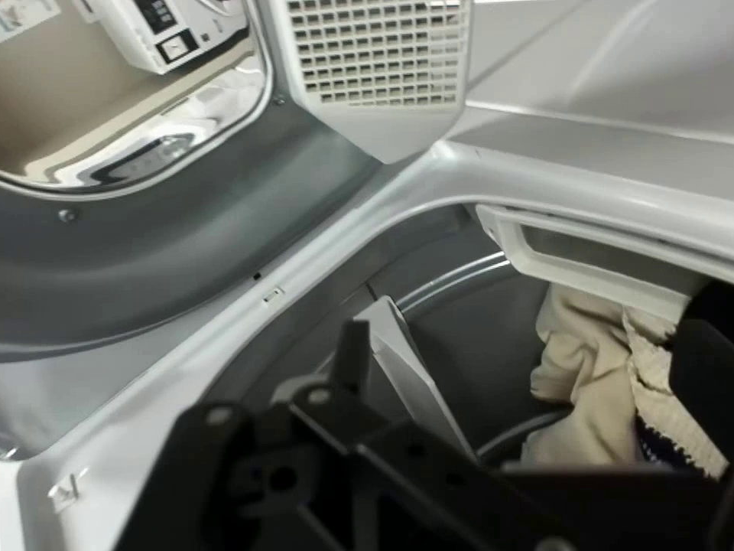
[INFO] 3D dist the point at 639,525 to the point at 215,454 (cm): 7.0
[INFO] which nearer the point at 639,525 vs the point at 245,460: point at 639,525
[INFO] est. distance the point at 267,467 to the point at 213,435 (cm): 1.4
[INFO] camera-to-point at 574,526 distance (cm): 8.1
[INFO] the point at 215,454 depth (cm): 9.9
